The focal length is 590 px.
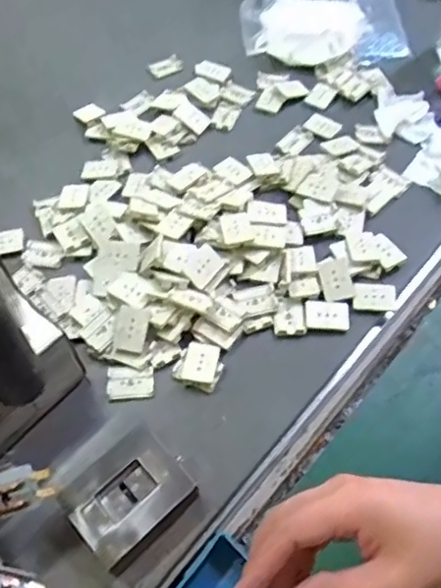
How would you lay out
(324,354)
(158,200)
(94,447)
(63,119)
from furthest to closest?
(63,119), (158,200), (324,354), (94,447)

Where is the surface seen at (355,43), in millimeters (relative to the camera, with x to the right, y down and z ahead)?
(158, -293, 673)

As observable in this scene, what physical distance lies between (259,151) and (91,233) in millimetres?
200

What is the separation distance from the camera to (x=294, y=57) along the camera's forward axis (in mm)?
680

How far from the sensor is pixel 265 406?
1.641ft

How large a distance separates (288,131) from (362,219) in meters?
0.144

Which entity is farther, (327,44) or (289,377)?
(327,44)

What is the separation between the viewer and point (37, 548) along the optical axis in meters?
0.435

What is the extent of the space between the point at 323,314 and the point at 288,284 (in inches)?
1.58

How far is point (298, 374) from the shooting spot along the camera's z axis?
1.696 ft

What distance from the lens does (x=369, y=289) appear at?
52.6 cm

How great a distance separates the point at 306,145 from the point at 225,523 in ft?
1.254

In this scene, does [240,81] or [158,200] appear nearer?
[158,200]

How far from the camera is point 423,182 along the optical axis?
59.0 centimetres

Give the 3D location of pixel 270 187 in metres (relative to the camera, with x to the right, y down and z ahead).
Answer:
(0.051, -0.108, 0.592)

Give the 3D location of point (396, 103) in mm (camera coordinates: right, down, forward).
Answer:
(195, -211, 639)

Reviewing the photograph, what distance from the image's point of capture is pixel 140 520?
421 millimetres

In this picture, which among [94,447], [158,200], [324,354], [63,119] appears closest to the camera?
[94,447]

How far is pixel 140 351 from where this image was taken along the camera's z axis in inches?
19.67

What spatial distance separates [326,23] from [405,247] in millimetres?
302

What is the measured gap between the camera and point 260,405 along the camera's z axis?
1.636 feet

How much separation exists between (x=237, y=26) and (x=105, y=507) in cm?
55.3

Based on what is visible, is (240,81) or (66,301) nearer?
(66,301)
